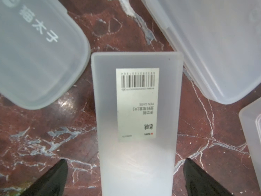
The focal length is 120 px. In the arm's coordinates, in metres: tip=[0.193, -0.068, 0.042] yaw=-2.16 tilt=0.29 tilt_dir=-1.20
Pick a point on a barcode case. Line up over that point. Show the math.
Barcode case: at (136, 174)
Going straight down, the gripper lands at: (123, 155)
Offset right in the image: about 0.013 m
Offset up in the image: about -0.021 m
Image right, in the arm's axes = (cos(yaw), sin(yaw)) = (cos(-2.16), sin(-2.16)) = (-0.556, -0.831)
Image up, in the arm's axes = (-sin(yaw), cos(yaw)) = (0.831, -0.556)
Move = offset right * image right + offset up * image up = 0.013 * (-0.556, -0.831) + (-0.021) * (0.831, -0.556) = (-0.025, 0.001) m
New position = tip + move = (0.193, -0.068) + (-0.025, 0.001) = (0.168, -0.067) m
Length of the move = sqrt((-0.025)^2 + 0.001^2) = 0.025 m
Lined up to begin with (within 0.02 m)? 0.025 >= 0.02, so no
